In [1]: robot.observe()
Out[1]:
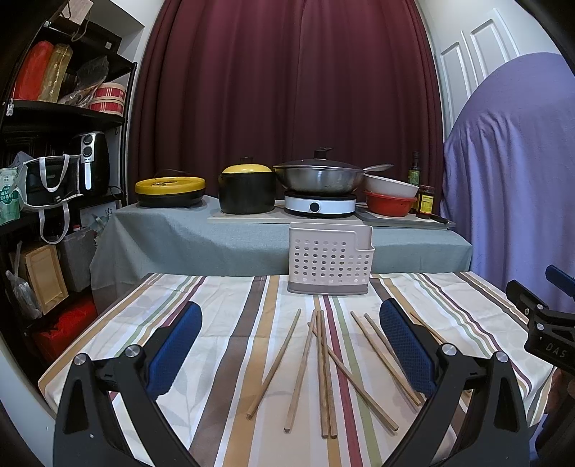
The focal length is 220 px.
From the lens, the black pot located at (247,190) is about seventy-two centimetres away.
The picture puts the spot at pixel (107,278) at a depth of sixty-two centimetres.
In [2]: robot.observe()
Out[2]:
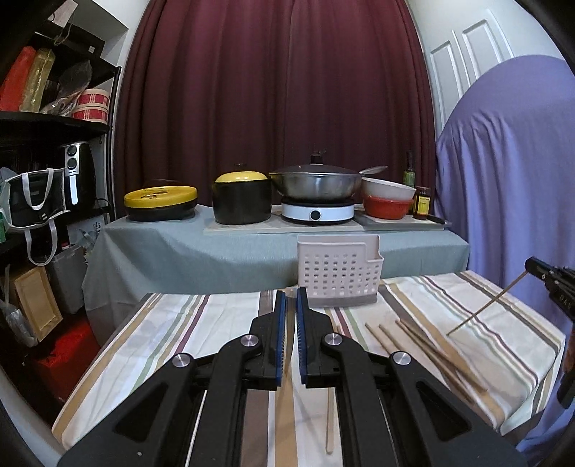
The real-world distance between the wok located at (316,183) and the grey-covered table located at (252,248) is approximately twenty-six centimetres.
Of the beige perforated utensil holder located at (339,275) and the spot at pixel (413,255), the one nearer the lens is the beige perforated utensil holder located at (339,275).
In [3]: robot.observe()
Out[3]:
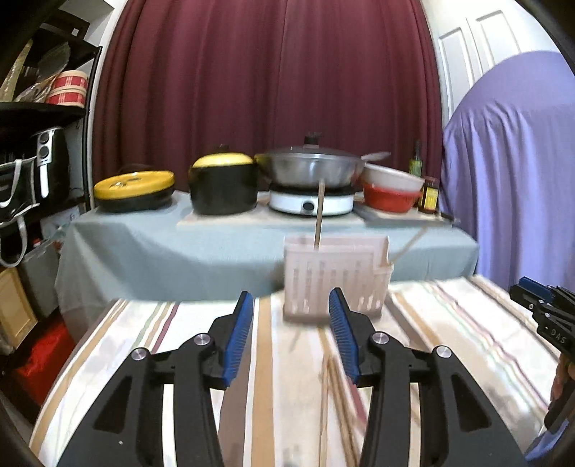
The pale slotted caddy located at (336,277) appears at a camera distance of thirty-three centimetres.
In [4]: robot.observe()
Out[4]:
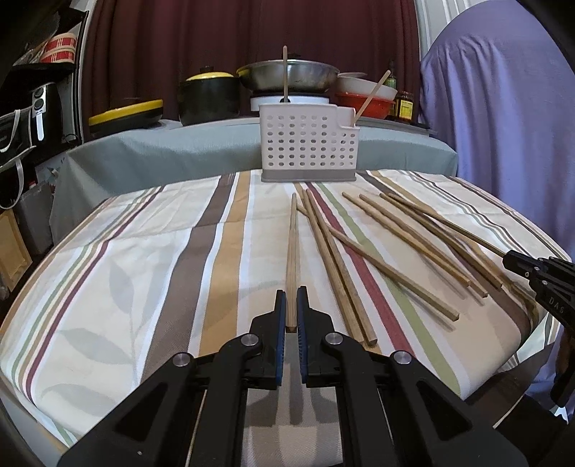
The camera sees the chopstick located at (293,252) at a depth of twenty centimetres.
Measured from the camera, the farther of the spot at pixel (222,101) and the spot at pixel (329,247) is the spot at pixel (222,101).
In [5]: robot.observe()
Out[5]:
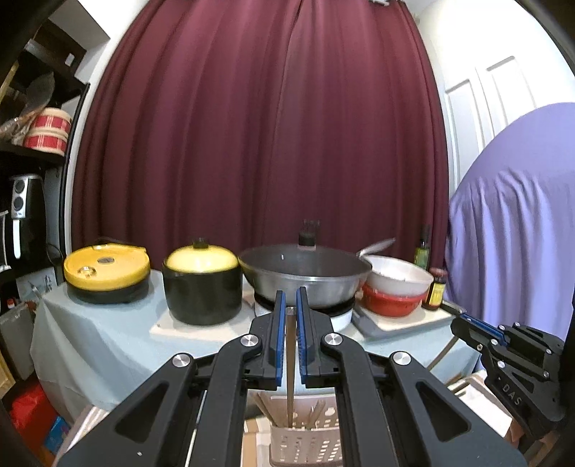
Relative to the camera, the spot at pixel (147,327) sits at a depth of forty-one centimetres.
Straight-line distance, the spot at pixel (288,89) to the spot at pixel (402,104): fifty-five centimetres.
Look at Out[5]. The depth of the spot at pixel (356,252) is ninety-two centimetres.
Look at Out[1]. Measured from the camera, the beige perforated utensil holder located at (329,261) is forty-five centimetres away.
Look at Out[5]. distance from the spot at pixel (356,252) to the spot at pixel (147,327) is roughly eighty-two centimetres
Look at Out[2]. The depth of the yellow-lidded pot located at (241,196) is sixty-nine centimetres.
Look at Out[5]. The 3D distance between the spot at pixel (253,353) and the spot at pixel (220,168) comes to eighty-four centimetres.
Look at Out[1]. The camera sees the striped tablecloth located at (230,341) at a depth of thirty-one centimetres.
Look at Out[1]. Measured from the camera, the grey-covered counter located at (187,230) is sixty-three centimetres away.
